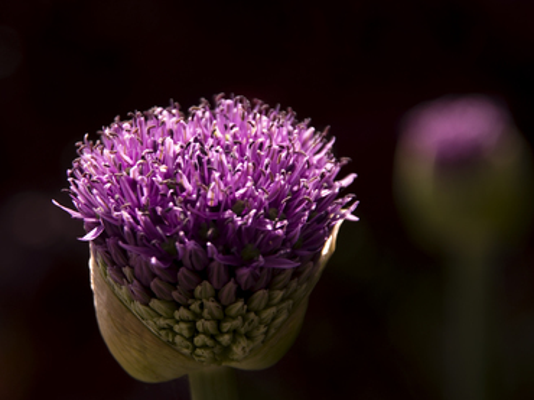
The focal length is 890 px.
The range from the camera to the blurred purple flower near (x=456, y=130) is 31.7 cm.
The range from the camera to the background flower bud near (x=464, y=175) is 30.0 cm.
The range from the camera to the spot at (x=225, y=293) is 22.6 cm.
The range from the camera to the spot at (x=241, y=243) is 22.7 cm.
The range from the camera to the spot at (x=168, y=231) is 22.5 cm.
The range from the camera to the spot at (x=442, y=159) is 30.3 cm.
